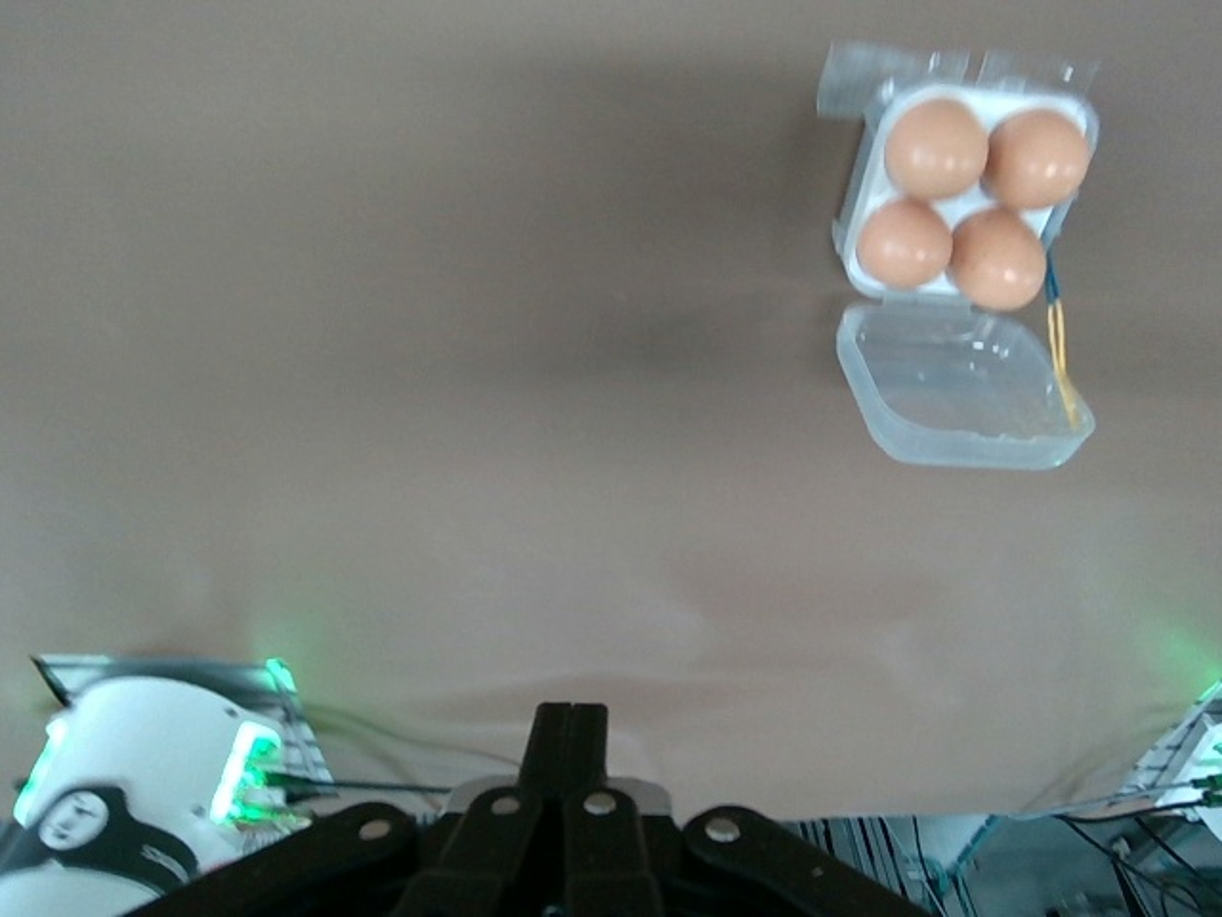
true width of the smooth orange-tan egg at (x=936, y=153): 4.4cm
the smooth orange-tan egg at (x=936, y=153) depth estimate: 32.4cm
